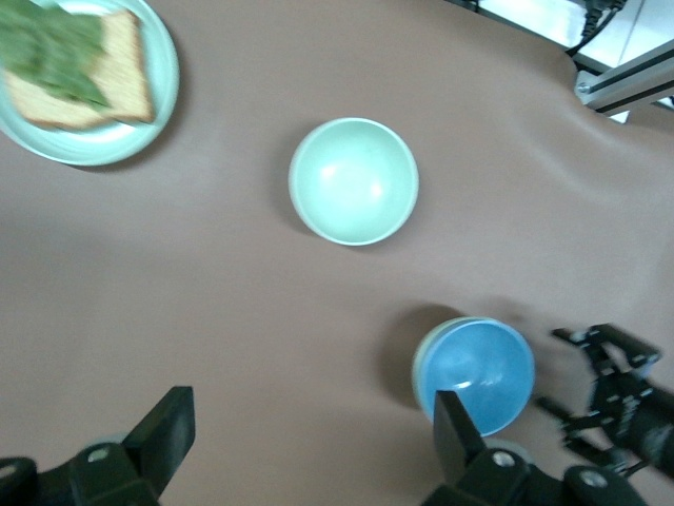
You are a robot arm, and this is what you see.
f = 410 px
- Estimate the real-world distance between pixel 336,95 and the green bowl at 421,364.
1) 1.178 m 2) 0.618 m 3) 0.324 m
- 3
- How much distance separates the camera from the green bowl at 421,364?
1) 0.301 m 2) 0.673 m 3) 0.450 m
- 3
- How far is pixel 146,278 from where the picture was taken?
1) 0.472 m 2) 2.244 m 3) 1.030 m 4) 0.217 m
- 1
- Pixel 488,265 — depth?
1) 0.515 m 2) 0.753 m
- 1
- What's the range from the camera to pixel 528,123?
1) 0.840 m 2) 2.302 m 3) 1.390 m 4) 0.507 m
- 4
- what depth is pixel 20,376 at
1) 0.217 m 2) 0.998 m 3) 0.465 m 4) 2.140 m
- 3
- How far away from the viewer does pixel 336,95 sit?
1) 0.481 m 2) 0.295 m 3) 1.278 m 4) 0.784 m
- 1
